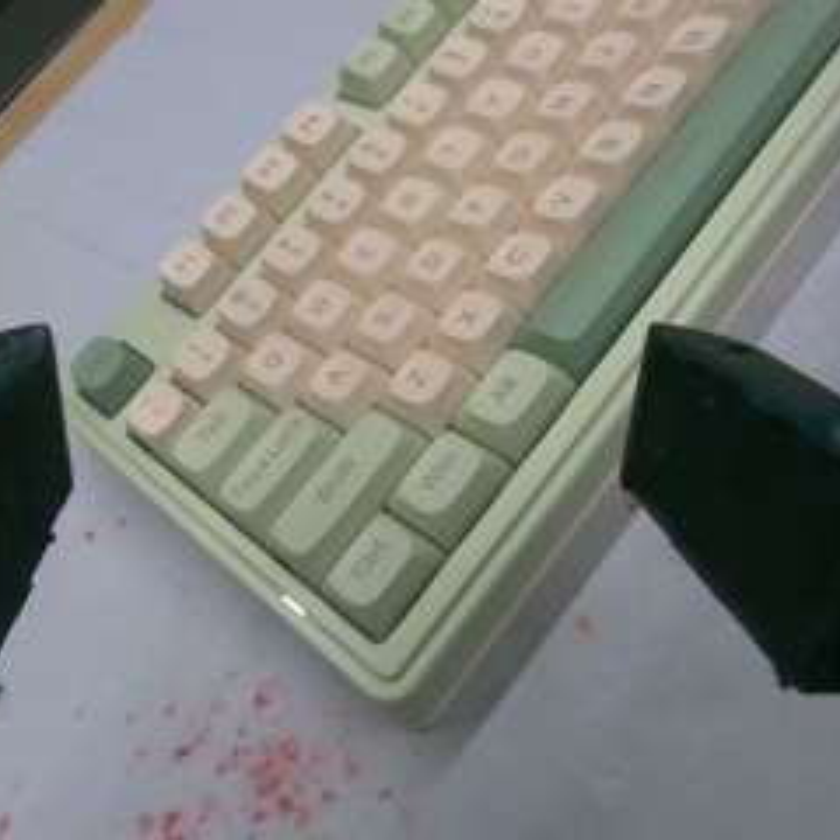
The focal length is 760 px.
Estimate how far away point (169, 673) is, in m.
0.198
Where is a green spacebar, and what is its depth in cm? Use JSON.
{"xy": [582, 313], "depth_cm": 16.5}
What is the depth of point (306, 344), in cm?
19.8
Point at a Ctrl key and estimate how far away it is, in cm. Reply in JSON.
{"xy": [386, 568], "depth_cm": 15.5}
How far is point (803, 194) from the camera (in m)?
0.174
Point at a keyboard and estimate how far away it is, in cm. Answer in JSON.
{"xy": [547, 173], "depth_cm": 19.1}
